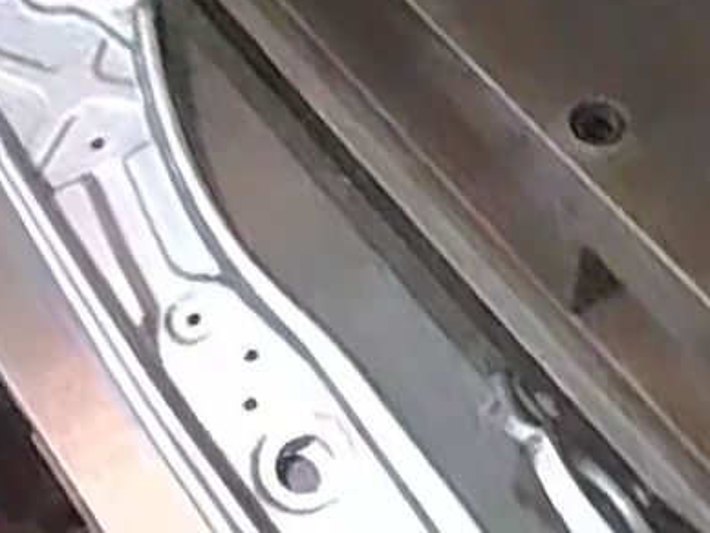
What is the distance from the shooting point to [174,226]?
585 mm

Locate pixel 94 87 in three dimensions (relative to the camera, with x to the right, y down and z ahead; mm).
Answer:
(-123, -84, 618)

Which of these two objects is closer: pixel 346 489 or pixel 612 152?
pixel 612 152

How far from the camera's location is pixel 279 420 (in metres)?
0.536

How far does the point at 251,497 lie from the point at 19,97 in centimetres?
23.2

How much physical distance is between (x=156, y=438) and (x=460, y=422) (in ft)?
0.421

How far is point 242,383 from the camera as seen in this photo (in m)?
0.545

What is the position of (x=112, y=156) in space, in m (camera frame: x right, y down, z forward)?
(-0.111, -0.050, 0.603)

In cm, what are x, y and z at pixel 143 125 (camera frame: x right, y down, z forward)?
(-9.8, -6.5, 60.8)

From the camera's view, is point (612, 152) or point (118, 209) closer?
point (612, 152)

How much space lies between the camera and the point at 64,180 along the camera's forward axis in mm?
600

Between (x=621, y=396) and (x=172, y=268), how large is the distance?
0.202m

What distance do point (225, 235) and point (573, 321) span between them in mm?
160

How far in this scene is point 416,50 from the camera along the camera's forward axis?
615mm

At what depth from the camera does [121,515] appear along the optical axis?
539 millimetres

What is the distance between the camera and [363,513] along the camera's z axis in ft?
1.678

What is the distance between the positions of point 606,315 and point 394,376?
0.329ft

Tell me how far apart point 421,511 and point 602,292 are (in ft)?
0.386

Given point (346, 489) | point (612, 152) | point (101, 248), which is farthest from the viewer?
point (101, 248)

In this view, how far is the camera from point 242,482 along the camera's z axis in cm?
52.4

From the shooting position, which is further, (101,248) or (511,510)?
(101,248)

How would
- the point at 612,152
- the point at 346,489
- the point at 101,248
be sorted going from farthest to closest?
the point at 101,248 > the point at 346,489 > the point at 612,152

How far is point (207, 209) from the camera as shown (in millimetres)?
590
